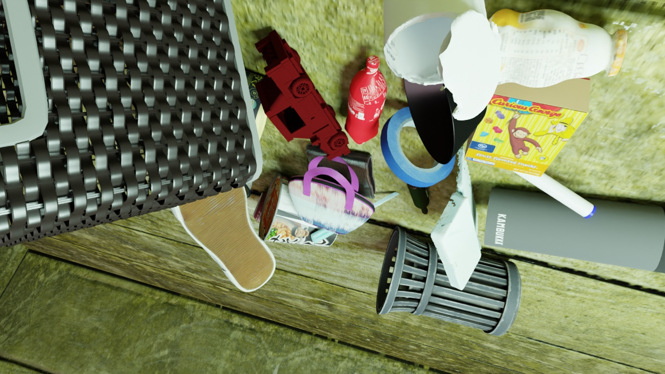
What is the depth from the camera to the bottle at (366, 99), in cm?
54.8
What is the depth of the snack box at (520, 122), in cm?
50.7
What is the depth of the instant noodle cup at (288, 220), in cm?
85.0
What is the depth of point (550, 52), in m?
0.36
